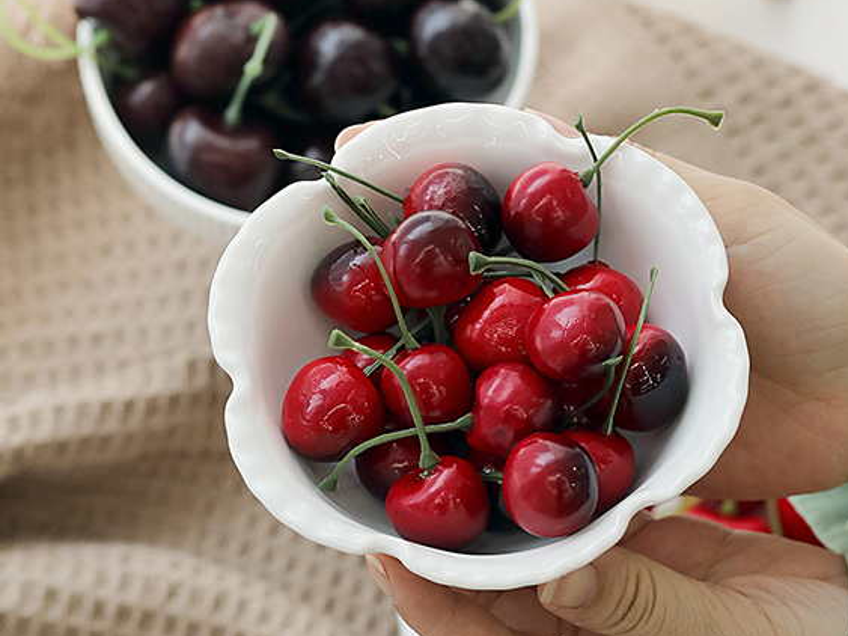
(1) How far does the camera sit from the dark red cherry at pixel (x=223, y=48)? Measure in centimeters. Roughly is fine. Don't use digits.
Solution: Fifty-three centimetres.
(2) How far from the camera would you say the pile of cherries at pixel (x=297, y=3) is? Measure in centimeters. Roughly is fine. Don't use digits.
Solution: Fifty-five centimetres.
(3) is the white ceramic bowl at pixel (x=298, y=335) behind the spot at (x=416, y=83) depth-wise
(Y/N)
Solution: N.
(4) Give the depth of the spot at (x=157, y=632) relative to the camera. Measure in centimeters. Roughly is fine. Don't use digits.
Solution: Fifty-eight centimetres.
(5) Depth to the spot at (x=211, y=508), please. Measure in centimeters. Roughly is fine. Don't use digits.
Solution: Sixty centimetres.
